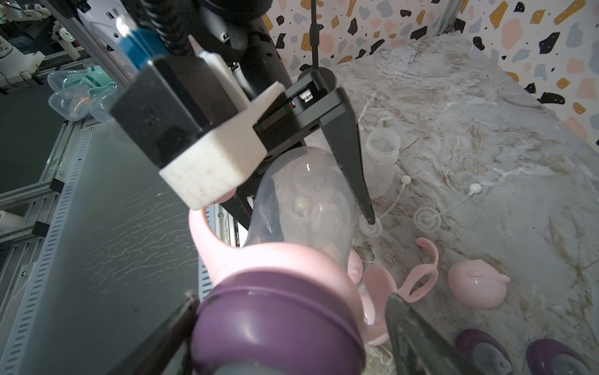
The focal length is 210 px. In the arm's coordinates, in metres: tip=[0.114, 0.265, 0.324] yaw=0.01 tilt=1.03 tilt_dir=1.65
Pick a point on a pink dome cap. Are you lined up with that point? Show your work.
Pink dome cap: at (476, 285)
Where the gripper would land if lowered straight down: (316, 322)
Error right in the picture ≈ 0.245 m
Error up in the picture ≈ 0.047 m
Picture right, in the arm's axes = (cos(yaw), sin(yaw)) = (cos(0.01), sin(0.01)) = (1.000, 0.010)
Picture up, in the arm's axes = (-sin(yaw), cos(yaw)) = (-0.010, 1.000)
Move = error right · picture right + error up · picture up = 0.245 · (1.000, 0.010) + 0.047 · (-0.010, 1.000) = (0.245, 0.049) m
Goal = tip + move = (0.114, 0.265) + (0.245, 0.049) = (0.359, 0.314) m
Length of the move = √(0.245² + 0.049²) = 0.250 m
Lined up (within 0.02 m)? 0.250 ≥ 0.02, so no
